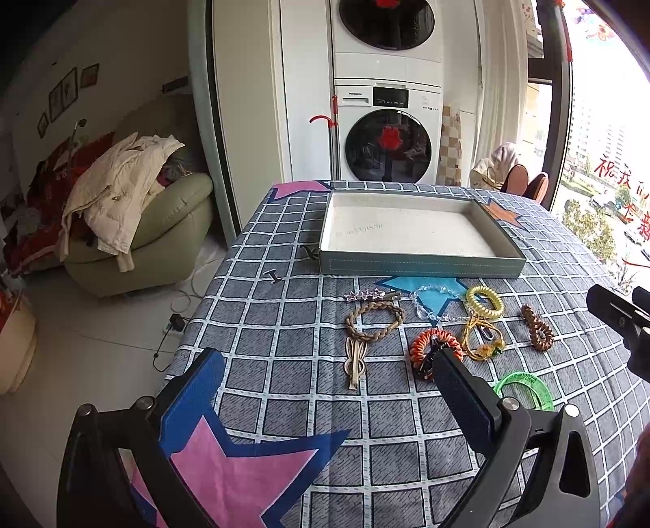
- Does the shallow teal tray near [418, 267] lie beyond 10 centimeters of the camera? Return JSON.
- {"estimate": true}
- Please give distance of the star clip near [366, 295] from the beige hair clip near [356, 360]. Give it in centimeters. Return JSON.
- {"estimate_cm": 8.2}
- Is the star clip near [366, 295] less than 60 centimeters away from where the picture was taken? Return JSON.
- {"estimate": true}
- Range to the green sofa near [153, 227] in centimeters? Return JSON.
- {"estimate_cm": 81.6}
